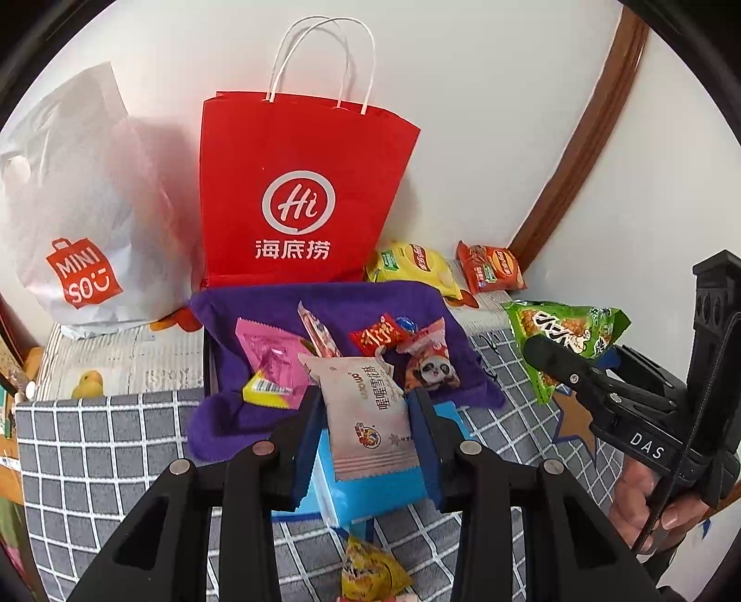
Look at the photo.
**Question:** Is the strip of image to the left of the purple cloth-lined bin at <225, 425> narrower than the strip to its right? Return JSON.
**Answer:** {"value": "yes"}

**Question:** Which way should the white Miniso bag at <137, 272> slide to get farther from the centre of the photo, right or left? Return JSON.
**Answer:** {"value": "left"}

